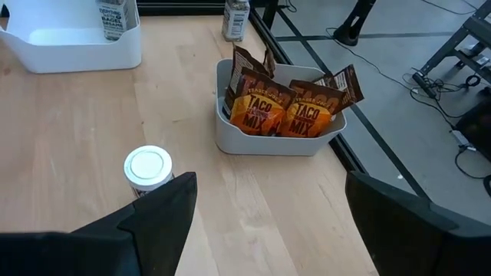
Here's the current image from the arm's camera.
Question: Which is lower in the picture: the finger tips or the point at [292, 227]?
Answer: In the picture, the point at [292, 227] appears lower than the finger tips.

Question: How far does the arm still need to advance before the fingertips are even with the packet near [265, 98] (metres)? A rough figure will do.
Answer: Roughly 0.25 metres.

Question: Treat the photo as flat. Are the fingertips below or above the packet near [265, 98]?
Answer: In the photo, the fingertips are below the packet near [265, 98].

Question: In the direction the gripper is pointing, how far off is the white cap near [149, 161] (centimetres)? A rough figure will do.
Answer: Looks like 12 centimetres.

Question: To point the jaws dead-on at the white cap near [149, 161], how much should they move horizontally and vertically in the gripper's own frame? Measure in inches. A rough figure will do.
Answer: It's 4 inches to the left and 2 inches down in the gripper's frame.

